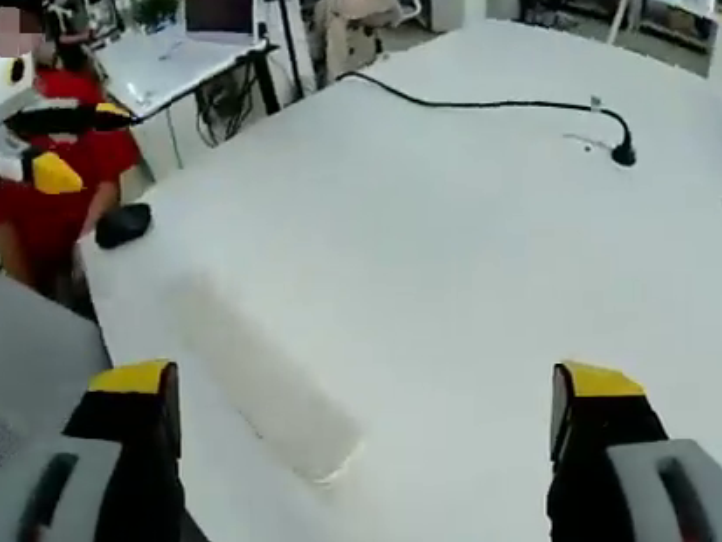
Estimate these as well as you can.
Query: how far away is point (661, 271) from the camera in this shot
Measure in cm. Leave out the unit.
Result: 28.0
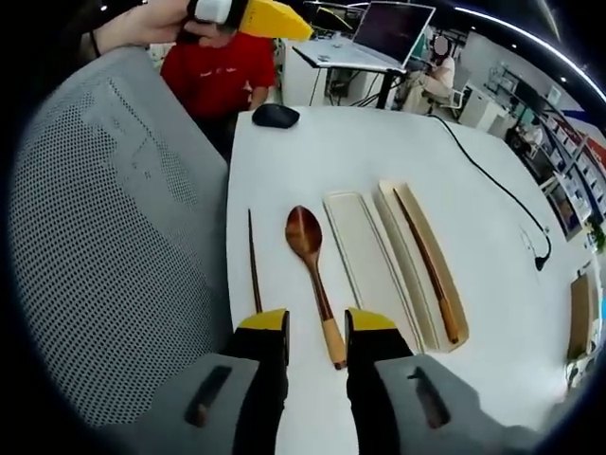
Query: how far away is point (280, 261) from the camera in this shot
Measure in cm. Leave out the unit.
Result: 21.6
